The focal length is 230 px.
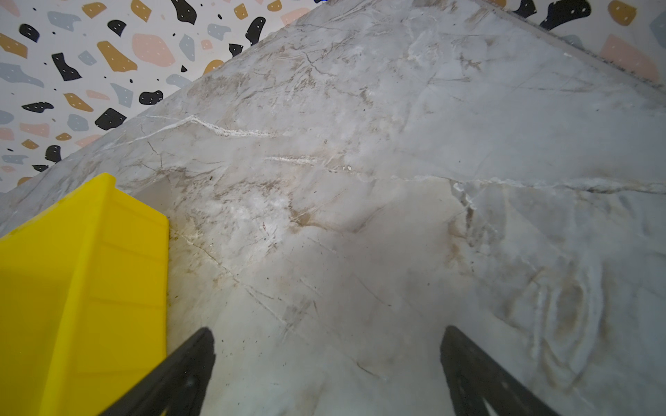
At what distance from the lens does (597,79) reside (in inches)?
7.19

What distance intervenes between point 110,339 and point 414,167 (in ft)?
0.843

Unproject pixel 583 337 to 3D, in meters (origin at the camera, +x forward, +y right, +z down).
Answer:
(0.122, 0.134, 0.064)

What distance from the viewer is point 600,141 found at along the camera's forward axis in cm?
16.2

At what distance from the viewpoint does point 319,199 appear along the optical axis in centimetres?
21.8

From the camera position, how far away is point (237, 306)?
0.646 feet

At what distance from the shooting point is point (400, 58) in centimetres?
27.1

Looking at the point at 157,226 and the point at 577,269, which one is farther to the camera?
the point at 157,226

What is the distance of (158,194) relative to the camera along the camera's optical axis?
1.014 ft

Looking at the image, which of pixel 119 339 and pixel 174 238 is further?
pixel 174 238

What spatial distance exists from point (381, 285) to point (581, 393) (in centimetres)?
10.5

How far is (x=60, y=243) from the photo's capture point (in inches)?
10.17

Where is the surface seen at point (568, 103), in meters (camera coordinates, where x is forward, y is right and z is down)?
(0.182, 0.188, -0.075)

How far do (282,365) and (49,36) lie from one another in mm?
584

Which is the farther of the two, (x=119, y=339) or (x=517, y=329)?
(x=119, y=339)

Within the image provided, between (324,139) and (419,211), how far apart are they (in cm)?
12.4

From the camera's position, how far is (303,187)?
9.10 inches
